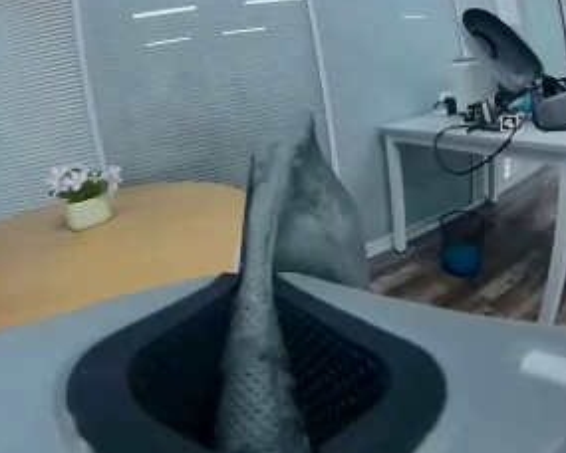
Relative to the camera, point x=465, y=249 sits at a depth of 150 centimetres.
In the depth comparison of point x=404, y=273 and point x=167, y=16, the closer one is point x=167, y=16.
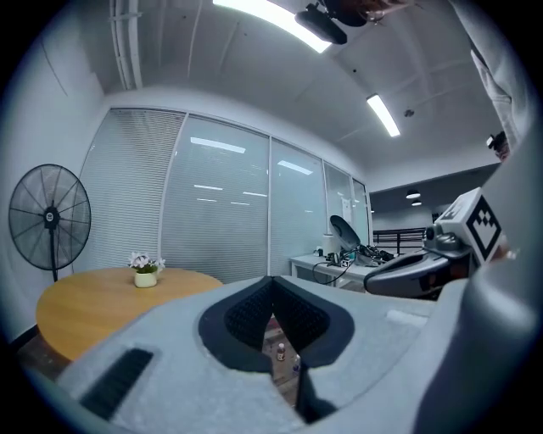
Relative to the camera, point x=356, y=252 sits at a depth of 106 centimetres.
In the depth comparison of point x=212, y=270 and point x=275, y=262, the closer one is point x=212, y=270.
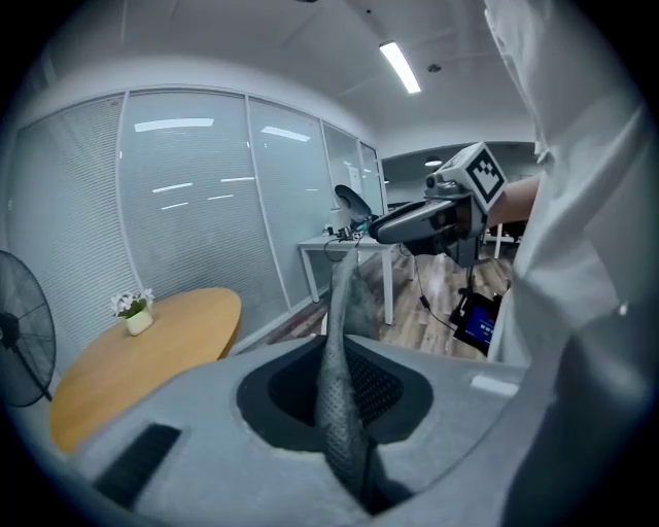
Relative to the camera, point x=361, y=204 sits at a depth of 153 centimetres.
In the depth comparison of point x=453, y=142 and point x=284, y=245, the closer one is point x=284, y=245.
